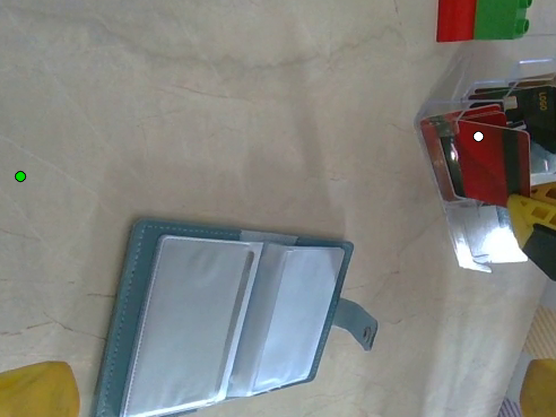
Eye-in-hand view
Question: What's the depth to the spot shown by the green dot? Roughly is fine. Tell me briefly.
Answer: I'd estimate 0.16 m.

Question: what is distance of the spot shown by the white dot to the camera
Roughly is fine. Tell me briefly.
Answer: That's 0.31 m.

